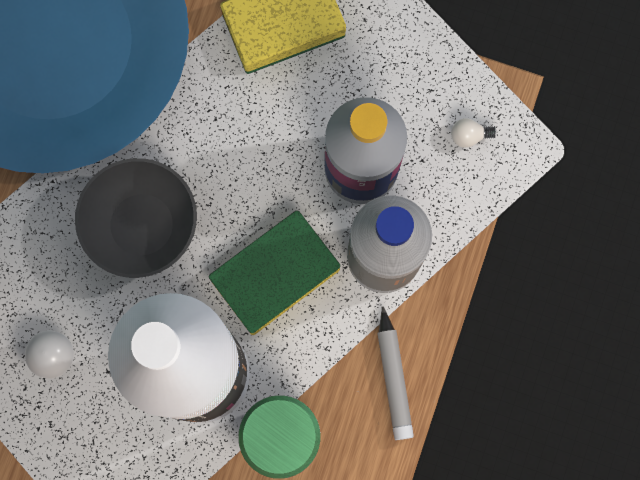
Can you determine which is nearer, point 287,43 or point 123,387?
point 123,387

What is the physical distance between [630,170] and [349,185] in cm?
101.6

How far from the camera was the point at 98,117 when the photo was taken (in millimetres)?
1091

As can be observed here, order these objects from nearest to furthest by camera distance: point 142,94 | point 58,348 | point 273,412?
point 273,412
point 58,348
point 142,94

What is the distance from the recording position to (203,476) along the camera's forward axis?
1041 millimetres

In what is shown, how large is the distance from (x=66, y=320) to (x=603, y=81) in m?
1.171

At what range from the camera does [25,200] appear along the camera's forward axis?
3.560 feet

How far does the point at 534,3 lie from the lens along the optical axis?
1.960 m

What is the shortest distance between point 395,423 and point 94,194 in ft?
1.125

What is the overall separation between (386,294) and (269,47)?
0.835 feet

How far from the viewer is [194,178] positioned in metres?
1.089

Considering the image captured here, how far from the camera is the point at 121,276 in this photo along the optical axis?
1.034 metres

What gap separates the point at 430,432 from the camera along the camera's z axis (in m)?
1.835

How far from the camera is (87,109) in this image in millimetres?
1096

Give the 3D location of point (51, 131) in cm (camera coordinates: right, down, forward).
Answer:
(-25.2, -10.2, 108.8)

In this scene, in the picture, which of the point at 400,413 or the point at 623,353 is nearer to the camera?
the point at 400,413

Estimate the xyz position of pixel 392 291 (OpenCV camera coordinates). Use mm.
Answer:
(67, 47, 1066)
